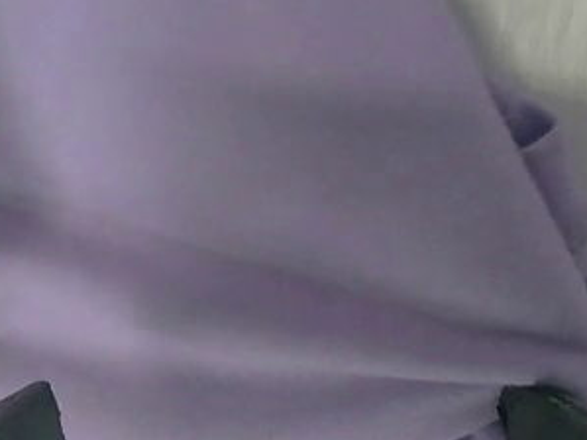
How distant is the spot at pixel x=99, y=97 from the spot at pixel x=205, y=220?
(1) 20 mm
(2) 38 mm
2
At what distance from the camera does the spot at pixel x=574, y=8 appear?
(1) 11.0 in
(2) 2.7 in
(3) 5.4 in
3
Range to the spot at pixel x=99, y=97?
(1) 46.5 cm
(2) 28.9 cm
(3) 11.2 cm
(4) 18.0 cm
4
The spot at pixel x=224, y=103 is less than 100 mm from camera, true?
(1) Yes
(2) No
2
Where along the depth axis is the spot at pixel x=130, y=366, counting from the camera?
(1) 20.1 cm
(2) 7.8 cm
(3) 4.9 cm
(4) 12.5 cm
1
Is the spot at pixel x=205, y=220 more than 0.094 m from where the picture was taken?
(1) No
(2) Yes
2
